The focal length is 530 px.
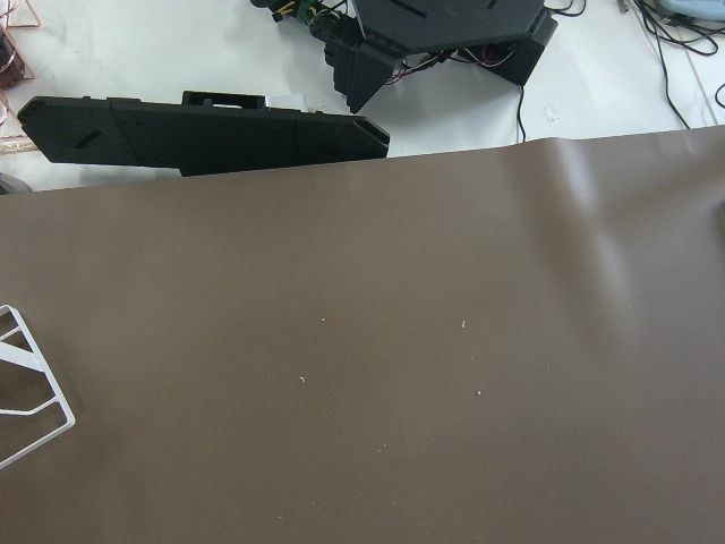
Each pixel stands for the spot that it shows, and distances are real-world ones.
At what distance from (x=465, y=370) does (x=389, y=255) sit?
143 mm

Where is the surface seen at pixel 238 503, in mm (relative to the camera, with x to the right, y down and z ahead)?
(-113, 206, 475)

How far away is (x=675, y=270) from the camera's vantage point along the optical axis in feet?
1.971

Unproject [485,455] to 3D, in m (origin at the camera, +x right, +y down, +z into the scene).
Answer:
(0.119, 0.175, 0.514)

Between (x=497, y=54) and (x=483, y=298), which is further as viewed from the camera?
(x=497, y=54)

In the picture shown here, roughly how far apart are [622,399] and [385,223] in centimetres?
30.9

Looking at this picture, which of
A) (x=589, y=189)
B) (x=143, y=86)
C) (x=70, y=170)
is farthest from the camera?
(x=143, y=86)

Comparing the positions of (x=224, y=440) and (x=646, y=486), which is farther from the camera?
(x=646, y=486)

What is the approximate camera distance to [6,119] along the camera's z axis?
2.188 feet

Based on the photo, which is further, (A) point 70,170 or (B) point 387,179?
(A) point 70,170

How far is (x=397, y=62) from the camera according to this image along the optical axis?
62.6 cm

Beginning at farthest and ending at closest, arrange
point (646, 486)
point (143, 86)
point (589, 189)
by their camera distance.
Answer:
1. point (143, 86)
2. point (589, 189)
3. point (646, 486)

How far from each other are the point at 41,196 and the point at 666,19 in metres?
0.960

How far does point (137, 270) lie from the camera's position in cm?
53.0

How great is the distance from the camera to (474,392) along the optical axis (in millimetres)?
531

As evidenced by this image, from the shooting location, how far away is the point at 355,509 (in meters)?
0.485

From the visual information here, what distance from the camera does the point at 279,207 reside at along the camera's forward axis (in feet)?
1.866

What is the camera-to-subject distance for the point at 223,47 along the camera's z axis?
2.453 ft

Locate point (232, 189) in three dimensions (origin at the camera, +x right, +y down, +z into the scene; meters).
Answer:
(-0.141, -0.092, 0.569)

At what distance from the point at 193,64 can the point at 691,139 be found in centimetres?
66.6

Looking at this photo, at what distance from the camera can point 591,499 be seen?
0.513 metres

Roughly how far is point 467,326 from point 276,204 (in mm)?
241

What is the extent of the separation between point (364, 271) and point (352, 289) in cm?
2.4
